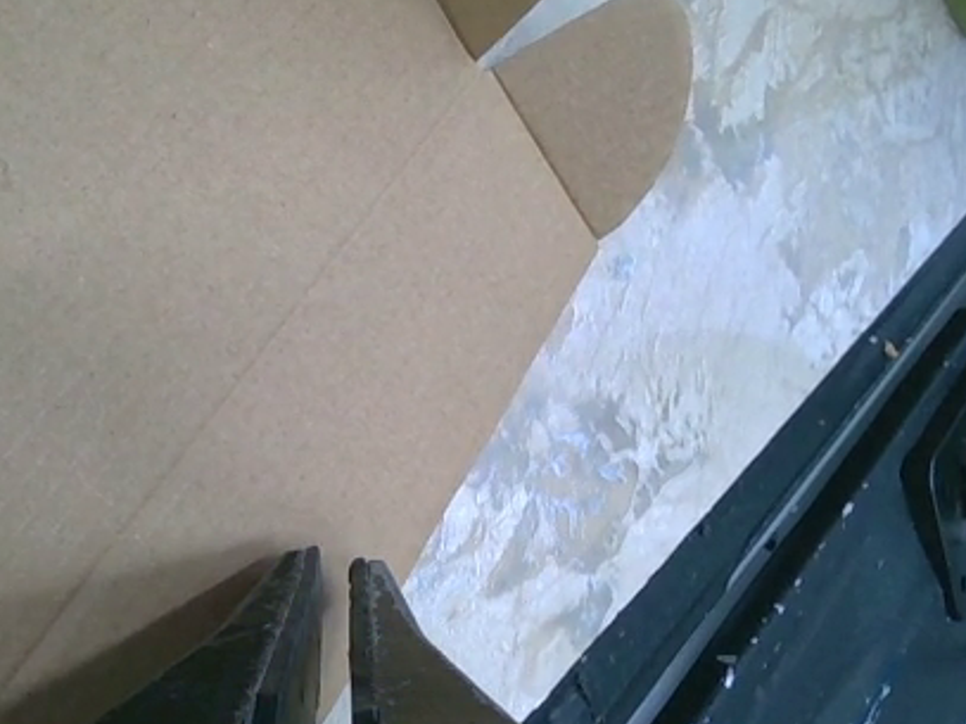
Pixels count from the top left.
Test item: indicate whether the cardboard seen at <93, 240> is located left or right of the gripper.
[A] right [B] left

B

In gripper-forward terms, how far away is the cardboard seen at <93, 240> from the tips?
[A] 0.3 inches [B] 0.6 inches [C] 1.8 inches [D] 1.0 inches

D

